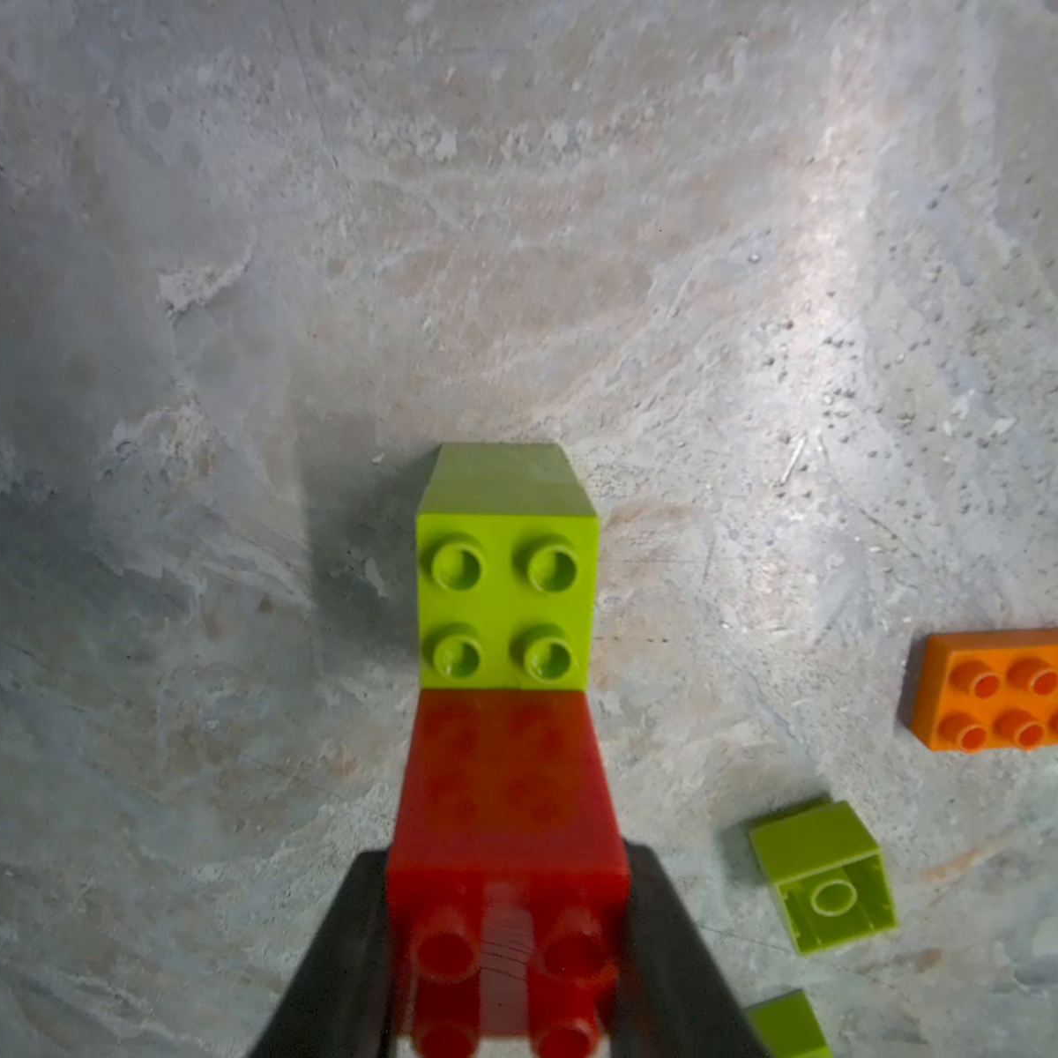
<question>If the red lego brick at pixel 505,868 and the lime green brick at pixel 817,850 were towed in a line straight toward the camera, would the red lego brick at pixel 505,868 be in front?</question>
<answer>yes</answer>
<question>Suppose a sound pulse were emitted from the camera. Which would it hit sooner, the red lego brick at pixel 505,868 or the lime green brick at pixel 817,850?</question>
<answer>the red lego brick</answer>
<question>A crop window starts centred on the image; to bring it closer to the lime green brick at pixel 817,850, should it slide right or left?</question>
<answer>right</answer>
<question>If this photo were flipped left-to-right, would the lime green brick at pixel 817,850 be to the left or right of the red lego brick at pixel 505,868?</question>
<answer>left</answer>
